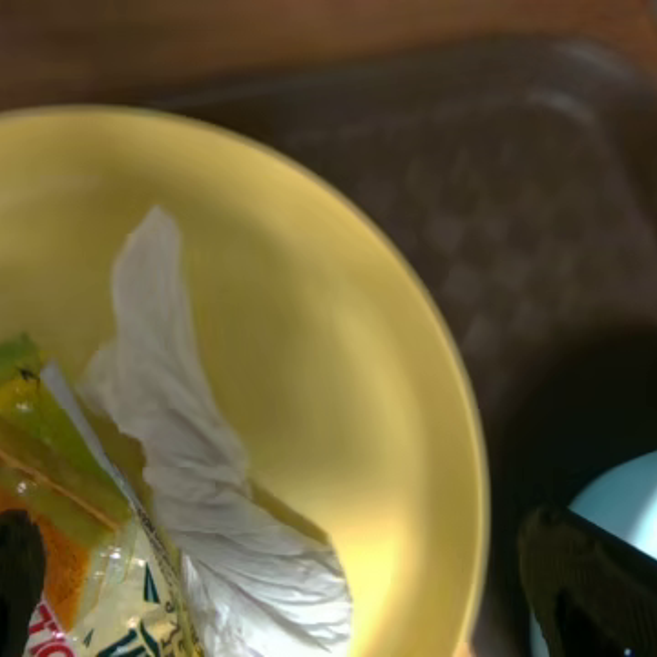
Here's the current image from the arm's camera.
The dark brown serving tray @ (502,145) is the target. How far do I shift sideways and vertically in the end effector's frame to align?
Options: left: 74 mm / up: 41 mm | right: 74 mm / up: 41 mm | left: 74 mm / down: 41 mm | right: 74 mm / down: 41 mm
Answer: right: 74 mm / up: 41 mm
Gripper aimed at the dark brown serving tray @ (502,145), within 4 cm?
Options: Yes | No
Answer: No
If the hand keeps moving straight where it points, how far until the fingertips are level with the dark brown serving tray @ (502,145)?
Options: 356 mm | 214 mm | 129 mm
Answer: 129 mm
